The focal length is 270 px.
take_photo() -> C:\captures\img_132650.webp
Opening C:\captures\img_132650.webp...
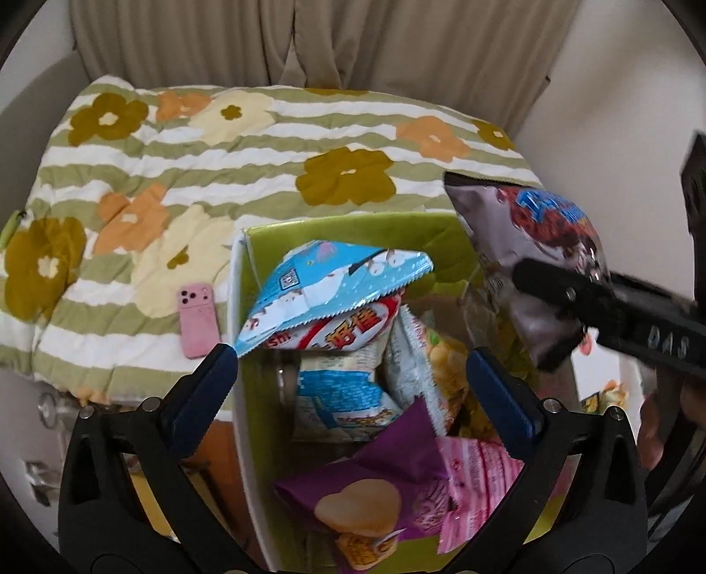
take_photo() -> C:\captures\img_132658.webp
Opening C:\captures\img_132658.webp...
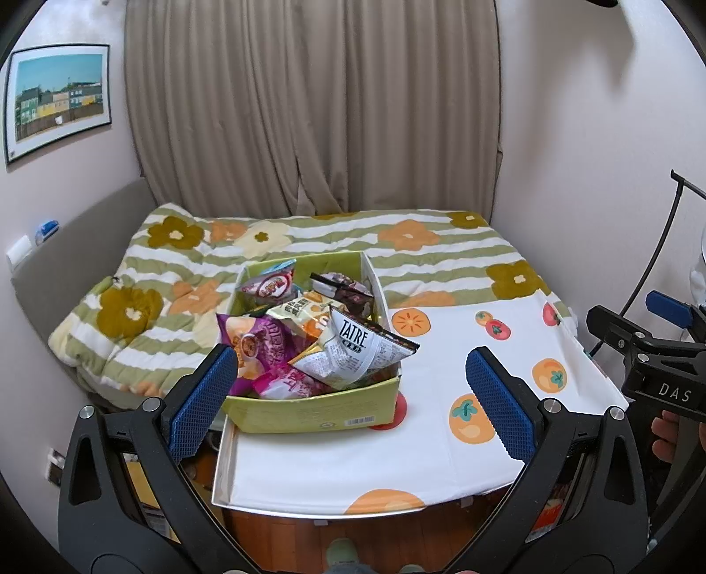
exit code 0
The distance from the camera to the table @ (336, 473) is 29.7 centimeters.
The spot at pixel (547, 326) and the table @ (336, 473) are 52.7 centimeters apart.
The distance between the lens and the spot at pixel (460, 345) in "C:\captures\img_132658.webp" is 48.8 centimeters.
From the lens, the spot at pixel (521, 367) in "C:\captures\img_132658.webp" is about 42.1 centimeters away.
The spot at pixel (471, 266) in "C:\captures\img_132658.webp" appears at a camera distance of 103.2 centimeters.
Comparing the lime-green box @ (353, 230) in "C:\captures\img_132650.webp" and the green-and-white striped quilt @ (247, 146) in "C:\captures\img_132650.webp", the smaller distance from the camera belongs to the lime-green box.
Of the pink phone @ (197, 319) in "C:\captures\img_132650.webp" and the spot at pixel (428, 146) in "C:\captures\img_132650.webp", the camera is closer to the pink phone @ (197, 319) in "C:\captures\img_132650.webp".
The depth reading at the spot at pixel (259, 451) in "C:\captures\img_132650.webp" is 13.2 centimeters.
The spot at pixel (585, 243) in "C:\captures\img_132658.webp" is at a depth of 74.1 centimeters.
